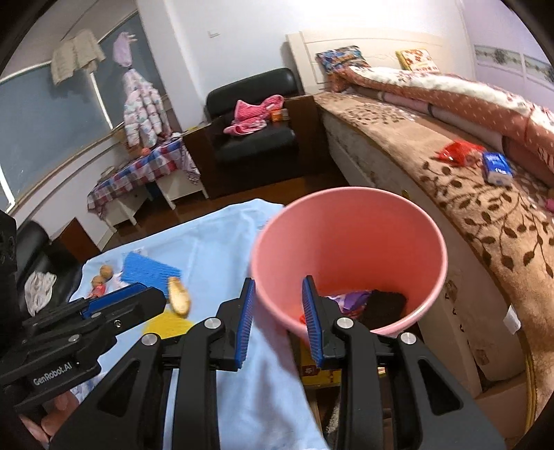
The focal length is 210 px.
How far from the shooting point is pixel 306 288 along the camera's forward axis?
109 millimetres

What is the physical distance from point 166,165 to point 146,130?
1.421 ft

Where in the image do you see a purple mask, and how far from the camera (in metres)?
(350,299), 0.359 metres

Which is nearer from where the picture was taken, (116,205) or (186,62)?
(186,62)

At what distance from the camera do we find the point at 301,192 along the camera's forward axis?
1.296 m

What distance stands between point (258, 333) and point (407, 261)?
0.737 ft

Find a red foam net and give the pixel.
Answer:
(301,317)

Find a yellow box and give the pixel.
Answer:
[319, 370]

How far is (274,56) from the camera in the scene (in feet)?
4.762

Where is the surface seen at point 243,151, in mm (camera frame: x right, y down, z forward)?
(-221, -498, 1317)

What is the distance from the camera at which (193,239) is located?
1.192 feet

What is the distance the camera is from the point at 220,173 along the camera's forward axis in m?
1.428

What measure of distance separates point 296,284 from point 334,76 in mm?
1602

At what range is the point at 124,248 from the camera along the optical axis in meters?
0.397

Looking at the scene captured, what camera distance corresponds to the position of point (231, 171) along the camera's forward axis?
1.412 metres

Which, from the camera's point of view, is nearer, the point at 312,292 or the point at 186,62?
the point at 312,292

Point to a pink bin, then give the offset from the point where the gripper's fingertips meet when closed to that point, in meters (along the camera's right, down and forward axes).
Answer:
(350, 242), offset (0.115, -0.014, 0.200)

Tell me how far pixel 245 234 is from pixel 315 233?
10.7cm

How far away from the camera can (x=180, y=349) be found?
66mm

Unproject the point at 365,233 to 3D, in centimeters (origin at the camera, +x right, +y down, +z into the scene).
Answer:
(13.5, 0.8, 31.0)

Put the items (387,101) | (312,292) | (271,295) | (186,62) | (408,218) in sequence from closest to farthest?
(312,292)
(271,295)
(408,218)
(387,101)
(186,62)
